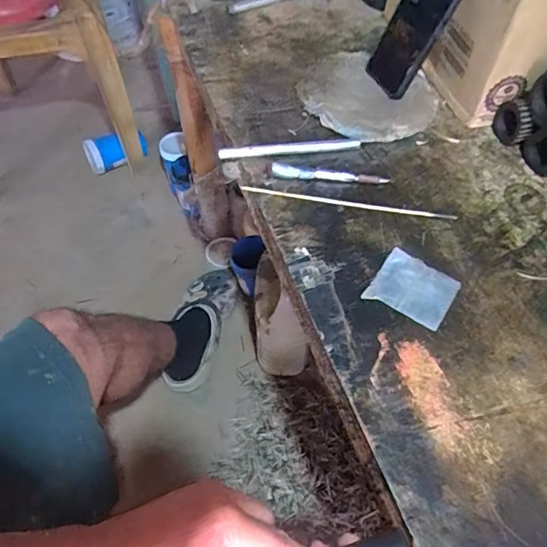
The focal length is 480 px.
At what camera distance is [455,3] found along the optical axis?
20.18 inches

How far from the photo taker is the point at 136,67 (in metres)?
1.35

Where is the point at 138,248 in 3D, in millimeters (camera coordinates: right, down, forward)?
(-309, -57, 1098)

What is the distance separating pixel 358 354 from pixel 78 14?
90.7cm

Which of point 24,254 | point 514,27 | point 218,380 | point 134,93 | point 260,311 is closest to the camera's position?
point 514,27

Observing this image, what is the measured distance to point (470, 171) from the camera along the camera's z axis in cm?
54.2

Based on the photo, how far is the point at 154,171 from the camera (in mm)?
1256

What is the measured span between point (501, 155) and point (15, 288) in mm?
990

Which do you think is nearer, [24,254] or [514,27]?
[514,27]

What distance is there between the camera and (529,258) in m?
0.48

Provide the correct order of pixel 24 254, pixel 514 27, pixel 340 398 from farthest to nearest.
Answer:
pixel 24 254 > pixel 514 27 > pixel 340 398

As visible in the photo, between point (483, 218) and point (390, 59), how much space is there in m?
0.23

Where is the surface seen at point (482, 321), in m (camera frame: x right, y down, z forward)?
(0.188, 0.043, 0.433)

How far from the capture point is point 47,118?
140.8cm

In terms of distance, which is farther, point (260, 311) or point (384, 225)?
point (260, 311)

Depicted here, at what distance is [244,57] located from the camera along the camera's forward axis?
0.65 meters

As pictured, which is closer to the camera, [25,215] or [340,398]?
[340,398]

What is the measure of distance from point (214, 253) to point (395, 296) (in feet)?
2.37

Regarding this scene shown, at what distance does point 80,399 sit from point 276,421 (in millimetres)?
481

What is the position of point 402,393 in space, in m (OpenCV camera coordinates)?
(0.105, 0.098, 0.392)

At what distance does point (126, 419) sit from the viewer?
88.7cm

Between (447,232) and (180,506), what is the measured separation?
35.8cm

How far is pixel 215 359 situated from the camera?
37.13 inches
